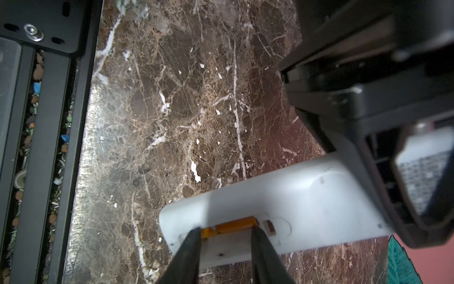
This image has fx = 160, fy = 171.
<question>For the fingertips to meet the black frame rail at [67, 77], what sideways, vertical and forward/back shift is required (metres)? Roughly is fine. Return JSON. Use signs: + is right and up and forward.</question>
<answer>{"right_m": -0.18, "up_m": 0.07, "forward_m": 0.14}</answer>
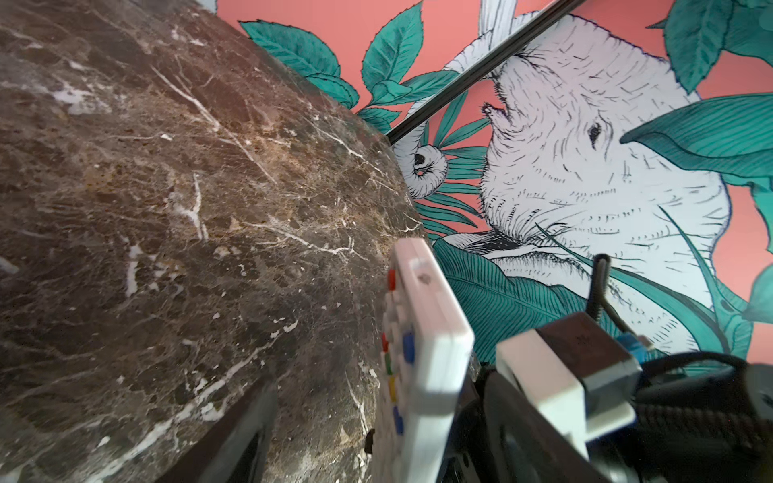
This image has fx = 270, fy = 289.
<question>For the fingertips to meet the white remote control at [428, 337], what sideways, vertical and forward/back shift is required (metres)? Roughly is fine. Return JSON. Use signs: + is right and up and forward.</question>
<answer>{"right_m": 0.01, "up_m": 0.04, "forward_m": -0.01}</answer>
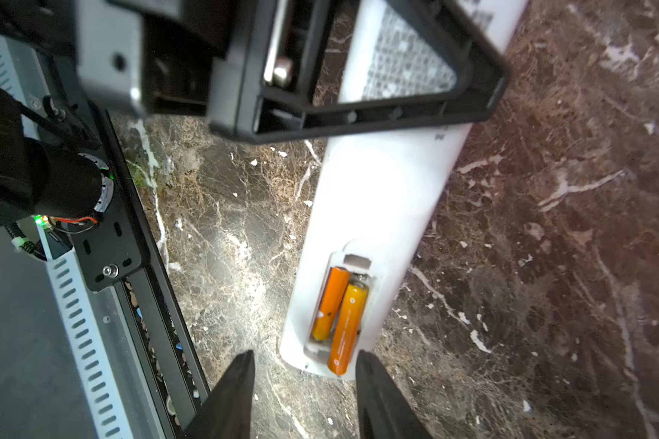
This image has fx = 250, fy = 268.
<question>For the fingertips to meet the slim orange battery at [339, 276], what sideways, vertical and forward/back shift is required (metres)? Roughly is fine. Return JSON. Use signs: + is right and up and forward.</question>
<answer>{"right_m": 0.02, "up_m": 0.02, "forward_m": 0.03}</answer>
